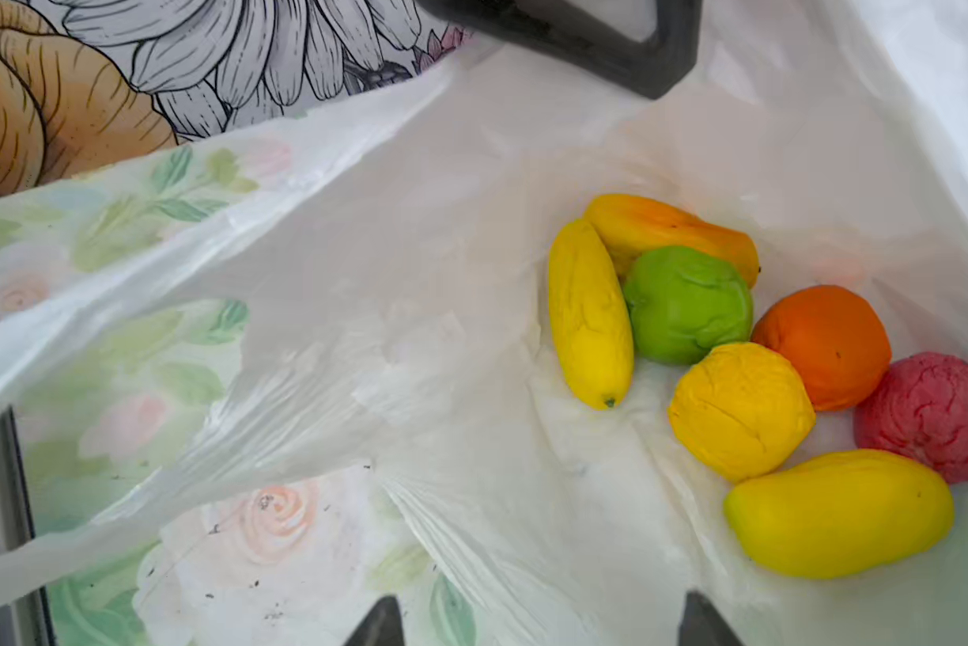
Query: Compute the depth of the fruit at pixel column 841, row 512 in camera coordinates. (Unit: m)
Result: around 0.262m
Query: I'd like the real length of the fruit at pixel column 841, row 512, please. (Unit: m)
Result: around 0.110m
